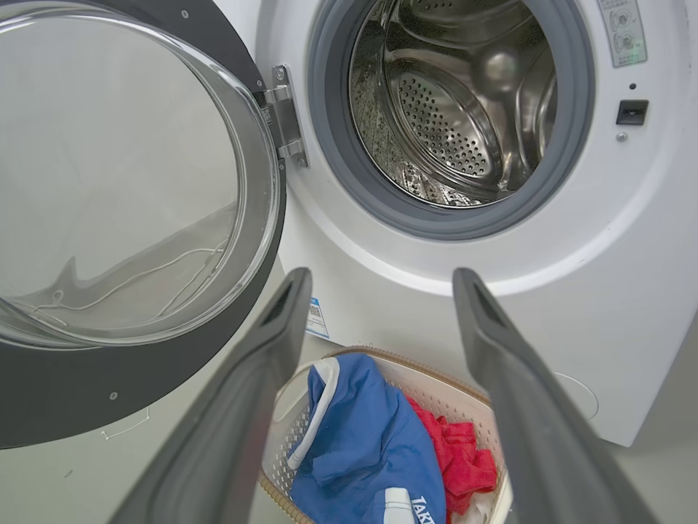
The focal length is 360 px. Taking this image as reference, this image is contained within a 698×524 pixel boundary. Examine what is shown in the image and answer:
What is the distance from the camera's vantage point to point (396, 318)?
597 millimetres

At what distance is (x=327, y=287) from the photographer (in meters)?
0.660

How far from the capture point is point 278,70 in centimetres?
49.0

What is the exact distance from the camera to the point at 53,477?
0.644m

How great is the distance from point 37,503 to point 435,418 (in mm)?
679

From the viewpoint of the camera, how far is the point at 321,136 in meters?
0.513

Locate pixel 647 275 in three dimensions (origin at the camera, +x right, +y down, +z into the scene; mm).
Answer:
(306, 14, 342)

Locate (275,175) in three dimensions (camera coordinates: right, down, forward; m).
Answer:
(-0.104, -0.123, 0.519)

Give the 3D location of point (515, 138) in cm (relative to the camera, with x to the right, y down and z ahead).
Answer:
(34.0, -25.4, 71.1)

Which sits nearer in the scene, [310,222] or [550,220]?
[550,220]

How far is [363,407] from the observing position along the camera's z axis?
503mm

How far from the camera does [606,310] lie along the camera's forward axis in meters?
0.387

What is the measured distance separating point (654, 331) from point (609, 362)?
2.80 inches

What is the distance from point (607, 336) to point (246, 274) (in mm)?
473

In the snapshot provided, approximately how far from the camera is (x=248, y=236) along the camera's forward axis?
0.524m

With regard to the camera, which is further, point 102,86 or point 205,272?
point 205,272

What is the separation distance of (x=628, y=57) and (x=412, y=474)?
488mm

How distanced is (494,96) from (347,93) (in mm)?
355

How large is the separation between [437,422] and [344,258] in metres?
0.280

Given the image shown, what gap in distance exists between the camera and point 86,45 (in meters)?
0.358

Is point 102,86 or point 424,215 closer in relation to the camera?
point 102,86

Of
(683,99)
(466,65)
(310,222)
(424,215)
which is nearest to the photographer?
(683,99)

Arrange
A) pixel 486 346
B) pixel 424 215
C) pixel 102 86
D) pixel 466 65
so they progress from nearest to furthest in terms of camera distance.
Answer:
pixel 486 346, pixel 102 86, pixel 424 215, pixel 466 65
